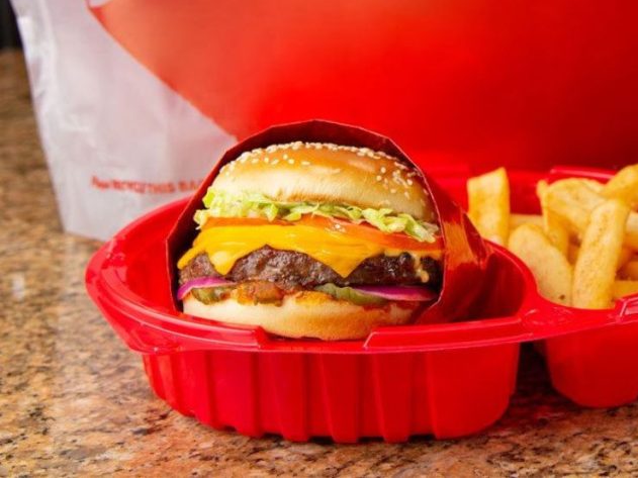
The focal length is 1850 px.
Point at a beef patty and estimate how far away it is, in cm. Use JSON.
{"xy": [317, 271], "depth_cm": 72.4}
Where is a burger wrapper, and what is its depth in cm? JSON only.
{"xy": [445, 207], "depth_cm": 76.2}
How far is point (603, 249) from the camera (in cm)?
79.7
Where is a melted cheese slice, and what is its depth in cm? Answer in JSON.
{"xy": [288, 240], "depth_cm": 72.7}
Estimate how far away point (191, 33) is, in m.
0.91
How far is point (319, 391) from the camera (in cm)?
73.8
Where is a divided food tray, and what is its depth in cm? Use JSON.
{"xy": [406, 355], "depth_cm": 73.1}
